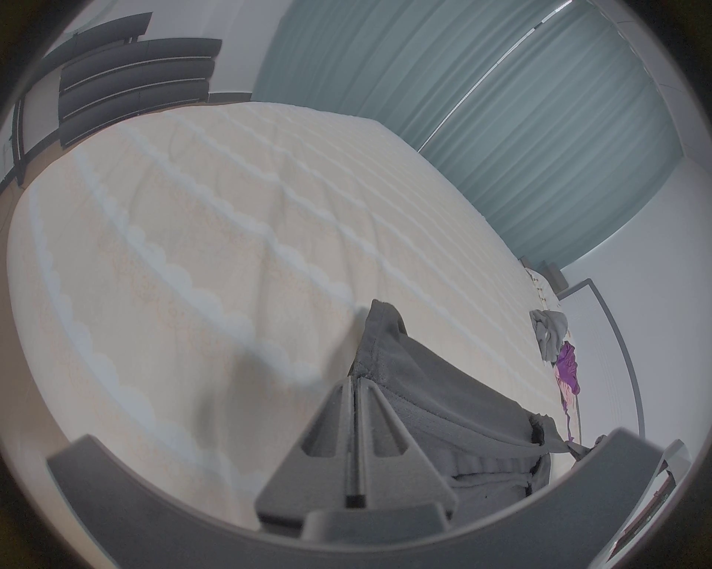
**Question:** What's the distance from my viewpoint to the point at (x=284, y=394)?
**Answer:** About 4.2 inches.

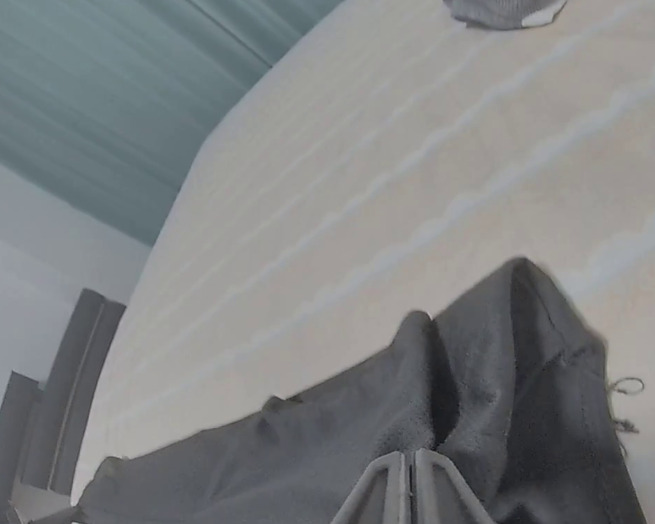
**Question:** What's the distance from my viewpoint to the point at (x=145, y=420)?
**Answer:** About 17.6 inches.

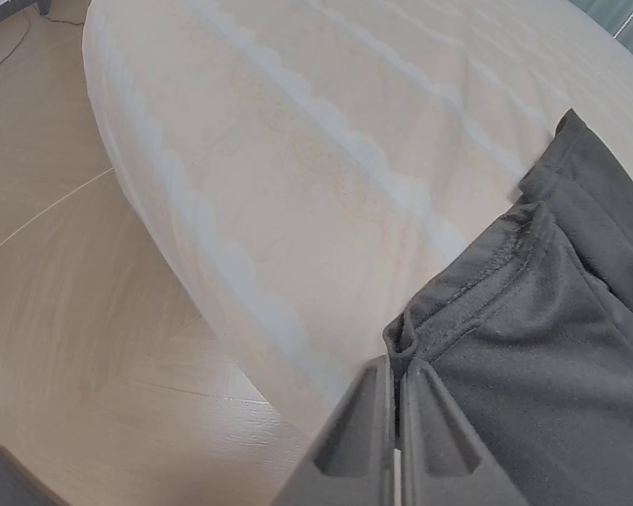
**Question:** What's the distance from my viewpoint to the point at (x=516, y=25)?
**Answer:** About 10.0 inches.

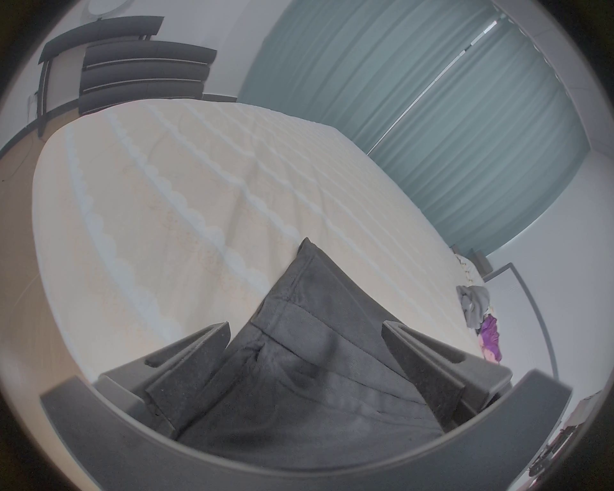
**Question:** What's the distance from my viewpoint to the point at (x=416, y=215)?
**Answer:** About 31.3 inches.

